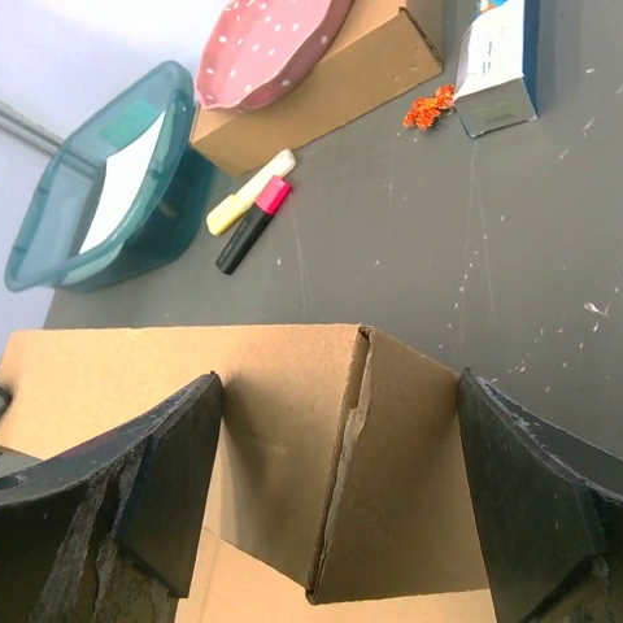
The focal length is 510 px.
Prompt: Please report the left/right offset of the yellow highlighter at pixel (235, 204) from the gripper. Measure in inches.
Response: left by 4.5 in

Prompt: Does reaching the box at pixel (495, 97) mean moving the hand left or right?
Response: right

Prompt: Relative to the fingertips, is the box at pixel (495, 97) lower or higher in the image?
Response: higher

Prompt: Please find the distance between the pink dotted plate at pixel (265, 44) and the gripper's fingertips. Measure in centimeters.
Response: 42.2 cm

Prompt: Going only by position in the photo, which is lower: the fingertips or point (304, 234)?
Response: the fingertips

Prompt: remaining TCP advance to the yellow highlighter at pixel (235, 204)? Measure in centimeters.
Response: 33.3 cm

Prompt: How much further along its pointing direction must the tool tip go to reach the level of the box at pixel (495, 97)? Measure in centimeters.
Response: 23.4 cm

